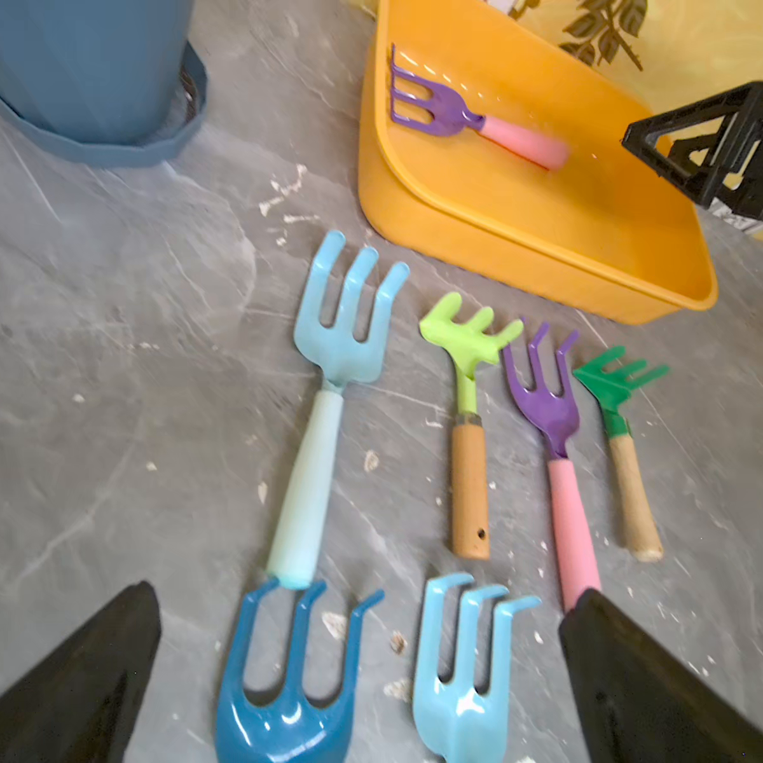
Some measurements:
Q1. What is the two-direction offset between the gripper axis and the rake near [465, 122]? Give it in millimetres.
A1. right: 110 millimetres / up: 102 millimetres

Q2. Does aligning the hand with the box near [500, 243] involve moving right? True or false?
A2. true

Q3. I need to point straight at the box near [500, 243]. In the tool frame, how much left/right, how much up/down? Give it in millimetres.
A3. right: 107 millimetres / up: 26 millimetres

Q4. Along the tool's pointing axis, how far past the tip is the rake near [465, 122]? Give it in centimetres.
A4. about 40.7 centimetres

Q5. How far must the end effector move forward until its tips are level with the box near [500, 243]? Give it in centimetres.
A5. about 25.1 centimetres

